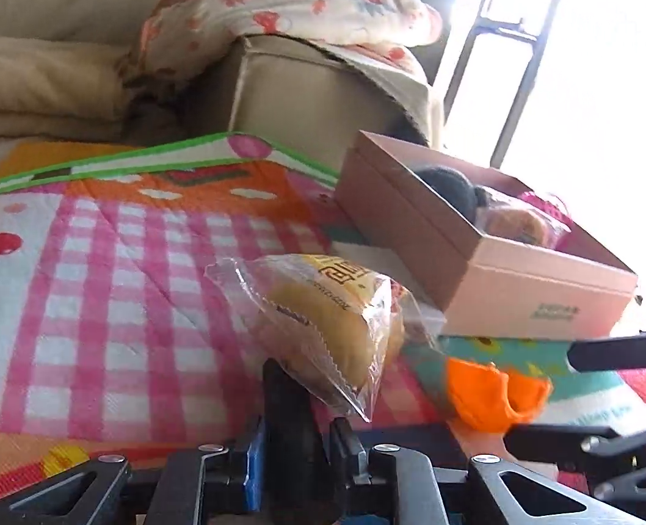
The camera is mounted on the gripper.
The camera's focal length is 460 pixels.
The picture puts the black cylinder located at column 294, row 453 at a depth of 121 millimetres.
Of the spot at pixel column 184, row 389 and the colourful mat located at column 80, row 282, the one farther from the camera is the colourful mat located at column 80, row 282.
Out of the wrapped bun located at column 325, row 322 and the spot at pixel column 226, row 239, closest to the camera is the wrapped bun located at column 325, row 322.
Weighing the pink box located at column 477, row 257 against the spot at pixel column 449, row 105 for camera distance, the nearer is the pink box located at column 477, row 257.
